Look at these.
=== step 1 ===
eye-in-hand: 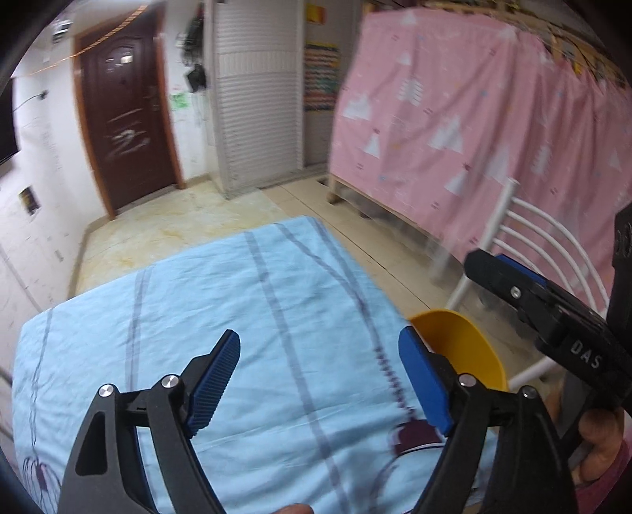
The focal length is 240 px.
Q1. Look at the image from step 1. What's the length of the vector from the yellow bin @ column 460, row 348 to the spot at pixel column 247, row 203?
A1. 184.5 cm

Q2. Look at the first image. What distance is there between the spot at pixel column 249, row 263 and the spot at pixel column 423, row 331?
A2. 31.9 cm

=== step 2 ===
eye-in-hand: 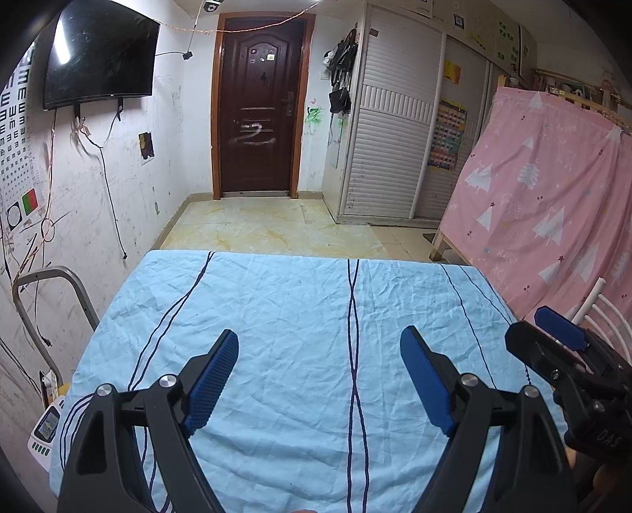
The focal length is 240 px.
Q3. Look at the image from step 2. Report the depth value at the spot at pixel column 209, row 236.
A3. 178.4 cm

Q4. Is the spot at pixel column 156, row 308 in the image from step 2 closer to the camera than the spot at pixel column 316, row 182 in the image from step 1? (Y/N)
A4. Y

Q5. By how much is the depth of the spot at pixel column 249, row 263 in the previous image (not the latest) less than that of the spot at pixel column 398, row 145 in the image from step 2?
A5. 147.7 cm

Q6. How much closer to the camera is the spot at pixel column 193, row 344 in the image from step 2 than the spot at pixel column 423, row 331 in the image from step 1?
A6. 18.3 cm

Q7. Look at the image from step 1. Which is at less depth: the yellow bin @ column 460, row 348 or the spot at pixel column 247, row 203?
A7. the yellow bin @ column 460, row 348

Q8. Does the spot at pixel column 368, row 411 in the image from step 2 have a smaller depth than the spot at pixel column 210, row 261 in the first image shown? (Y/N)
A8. Y

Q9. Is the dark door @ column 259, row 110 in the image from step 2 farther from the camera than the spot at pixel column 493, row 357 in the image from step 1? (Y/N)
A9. Y

